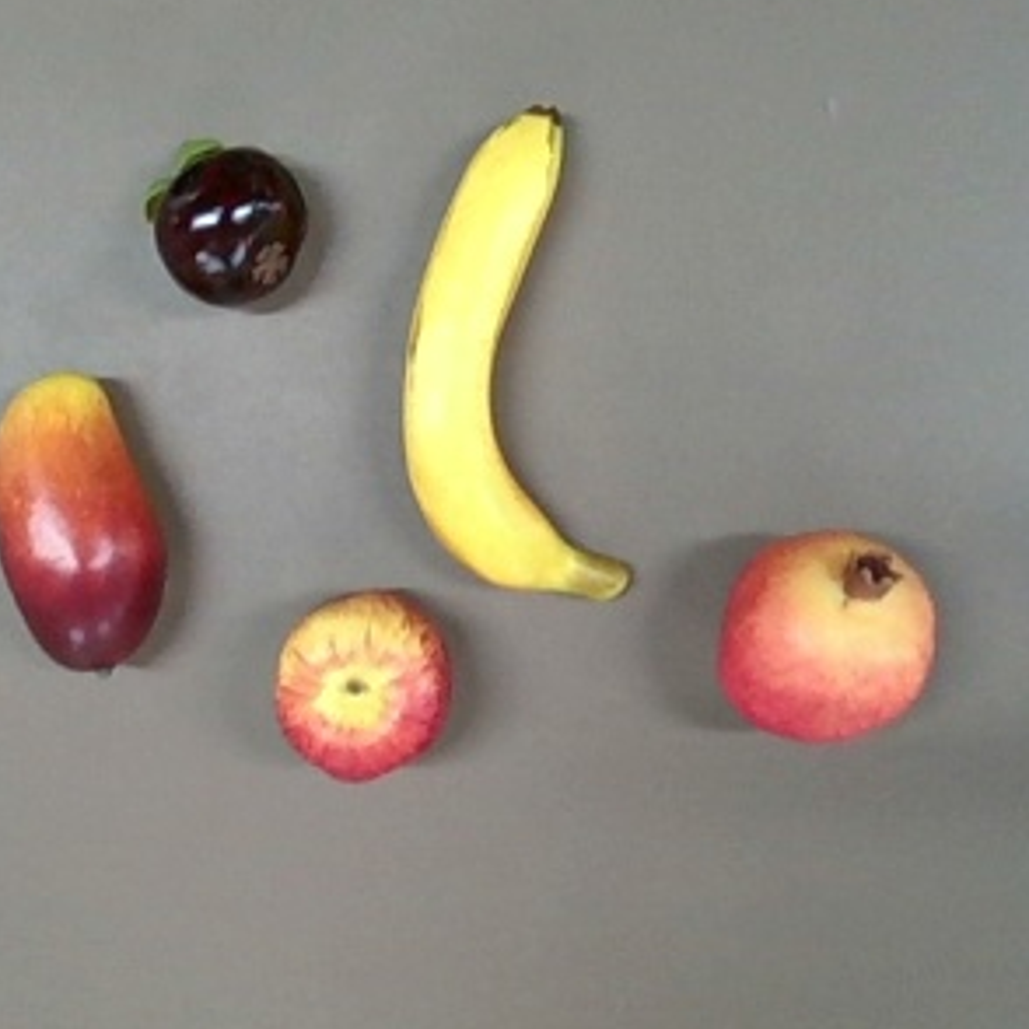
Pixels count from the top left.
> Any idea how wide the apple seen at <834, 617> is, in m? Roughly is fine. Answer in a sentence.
The width across the apple seen at <834, 617> works out to 0.07 m.
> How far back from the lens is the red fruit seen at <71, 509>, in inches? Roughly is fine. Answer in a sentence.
Along the camera's viewing axis, the red fruit seen at <71, 509> is 21 in out.
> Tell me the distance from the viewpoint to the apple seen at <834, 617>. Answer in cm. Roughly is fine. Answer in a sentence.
The apple seen at <834, 617> lies at roughly 48 cm from the camera.
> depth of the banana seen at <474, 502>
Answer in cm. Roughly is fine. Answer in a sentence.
The range from the camera to the banana seen at <474, 502> is 53 cm.
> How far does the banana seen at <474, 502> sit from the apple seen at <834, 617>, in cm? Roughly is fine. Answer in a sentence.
In the real scene, the apple seen at <834, 617> and the banana seen at <474, 502> are separated by 14 cm, point to point.
